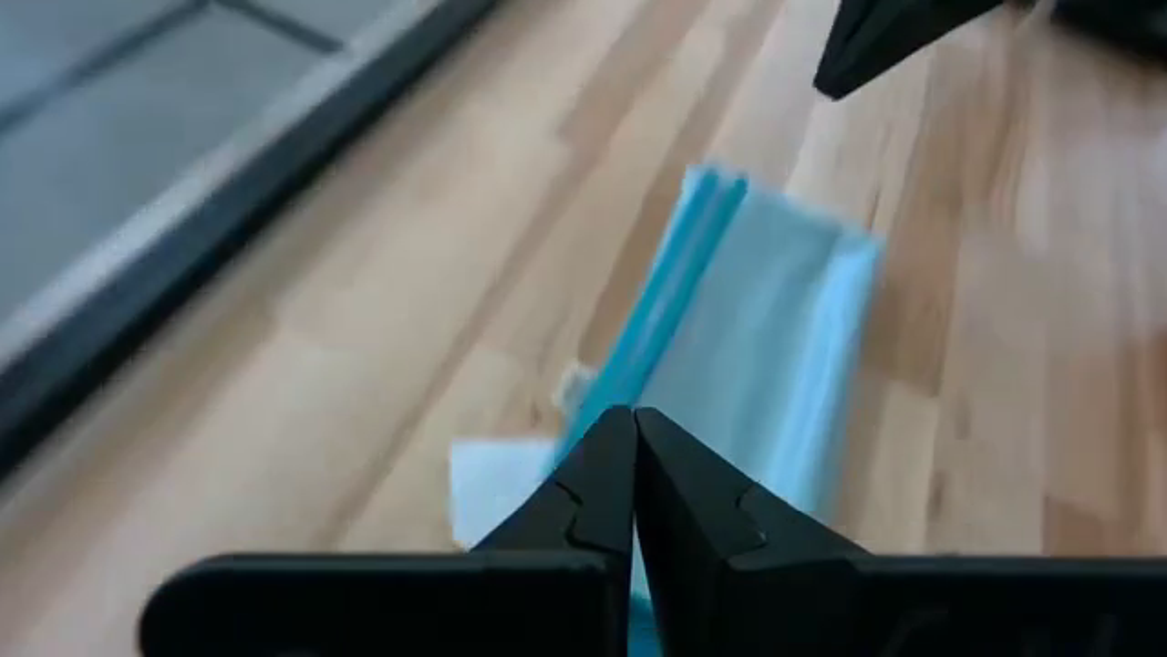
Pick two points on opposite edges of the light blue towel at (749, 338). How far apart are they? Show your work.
Actual size: about 8.9 cm
Endpoints: (633, 310), (852, 364)
Size in pixels = sqrt((852 - 633)^2 + (364 - 310)^2) = 226 px
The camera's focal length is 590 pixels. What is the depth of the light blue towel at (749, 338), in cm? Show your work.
Depth = focal length * actual size / size in pixels = 590 * 8.9 / 226 = 23.2 cm
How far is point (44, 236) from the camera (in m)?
1.120
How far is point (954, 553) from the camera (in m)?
0.202
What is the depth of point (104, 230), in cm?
114.6
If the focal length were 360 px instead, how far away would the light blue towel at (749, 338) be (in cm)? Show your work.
Depth = focal length * actual size / size in pixels = 360 * 8.9 / 226 = 14.2 cm
